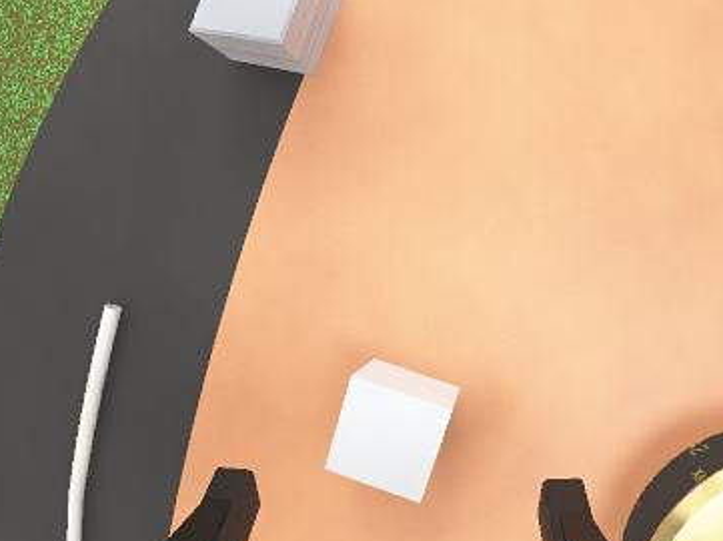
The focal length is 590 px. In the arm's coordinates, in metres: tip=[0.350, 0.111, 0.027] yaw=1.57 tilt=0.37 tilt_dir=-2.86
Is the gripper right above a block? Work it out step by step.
Block: pixel (391, 427)
Going straight down, the gripper lands at: (412, 462)
Error right in the picture ≈ -0.006 m
Error up in the picture ≈ 0.010 m
Picture right, in the arm's axes = (cos(yaw), sin(yaw)) = (cos(1.57), sin(1.57)) = (0.001, 1.000)
Picture up, in the arm's axes = (-sin(yaw), cos(yaw)) = (-1.000, 0.001)
Move = error right · picture right + error up · picture up = -0.006 · (0.001, 1.000) + 0.010 · (-1.000, 0.001) = (-0.010, -0.006) m
New position = tip + move = (0.350, 0.111) + (-0.010, -0.006) = (0.340, 0.105) m
Distance to move = √((-0.010)² + (-0.006)²) = 0.012 m
Lined up (within 0.02 m)? 0.012 < 0.02, so yes
